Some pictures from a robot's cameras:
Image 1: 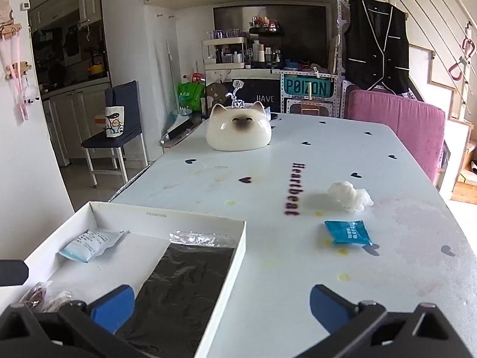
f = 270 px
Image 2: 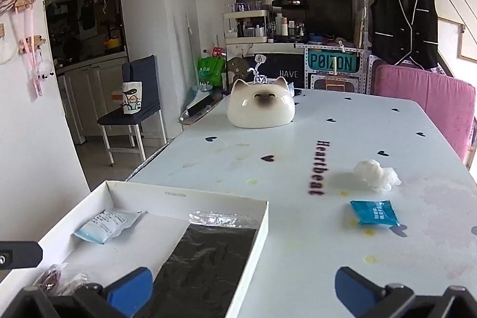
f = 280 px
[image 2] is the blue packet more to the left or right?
Right.
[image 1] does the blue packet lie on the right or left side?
Right.
